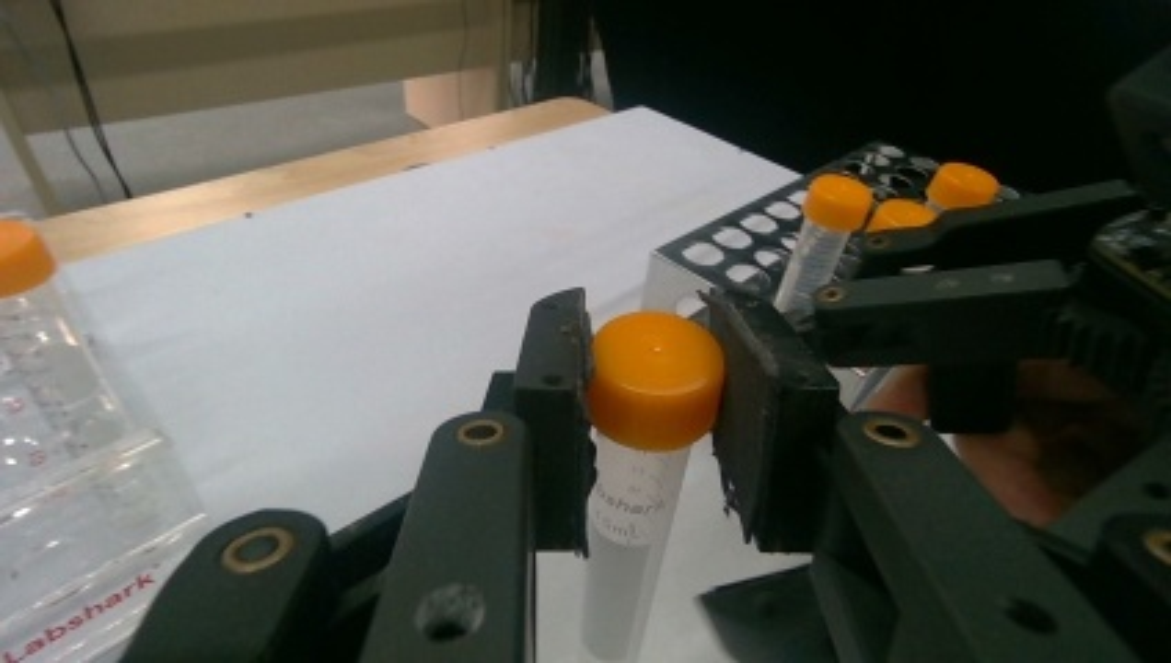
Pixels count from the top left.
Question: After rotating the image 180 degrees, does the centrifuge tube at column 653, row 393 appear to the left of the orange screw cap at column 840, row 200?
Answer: no

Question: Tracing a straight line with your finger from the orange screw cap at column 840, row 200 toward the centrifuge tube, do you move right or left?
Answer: left

